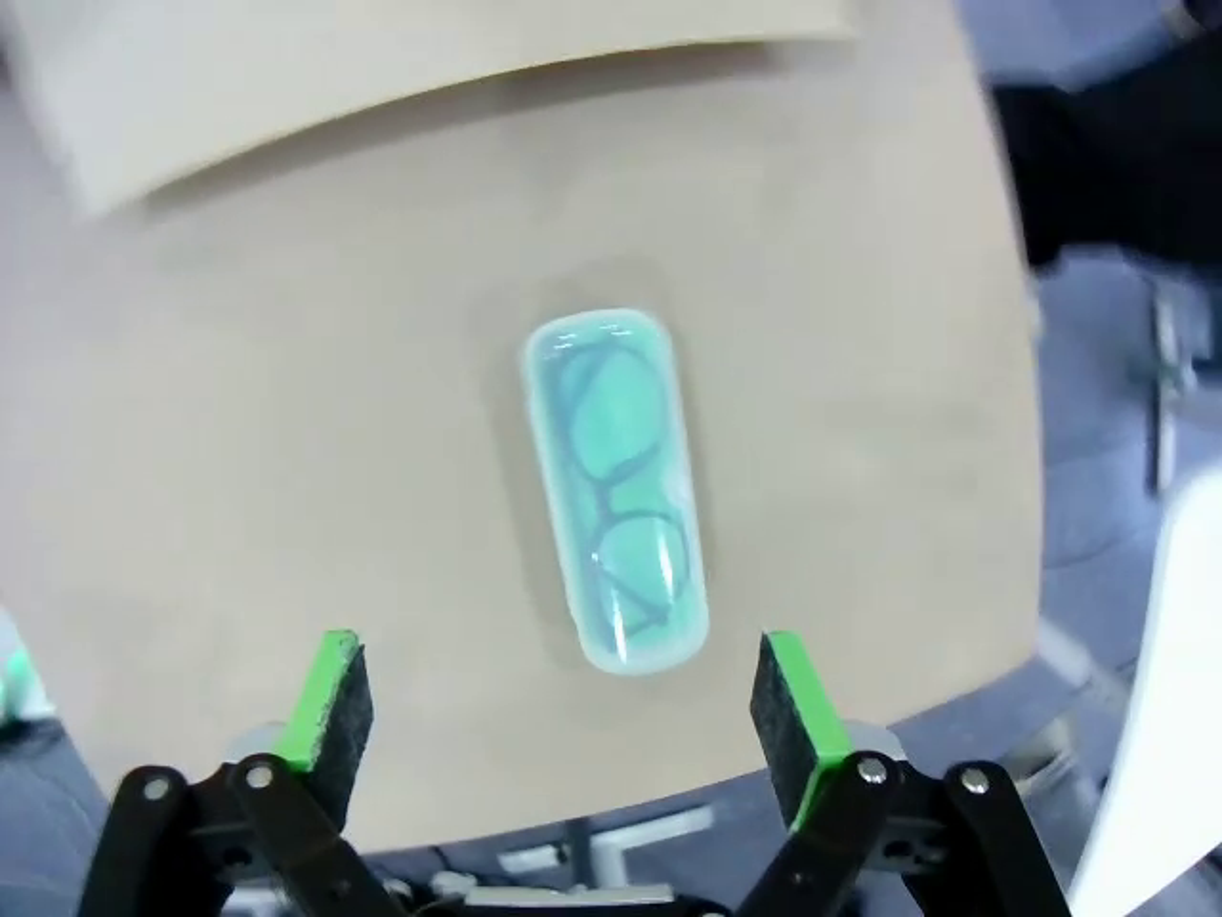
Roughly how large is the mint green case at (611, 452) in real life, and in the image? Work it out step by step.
True size ≈ 16.0 cm
Edges: (590, 312), (645, 672)
Apparent size = √((645 - 590)² + (672 - 312)²) = 364 px
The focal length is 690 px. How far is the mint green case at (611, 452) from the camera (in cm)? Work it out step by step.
Depth = focal length × true size / apparent size = 690 × 16.0 / 364 = 30.3 cm
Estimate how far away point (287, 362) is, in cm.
27.8
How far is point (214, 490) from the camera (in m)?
0.286
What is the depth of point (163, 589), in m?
0.294
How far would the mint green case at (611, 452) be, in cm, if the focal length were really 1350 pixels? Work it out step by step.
Depth = focal length × true size / apparent size = 1350 × 16.0 / 364 = 59.3 cm
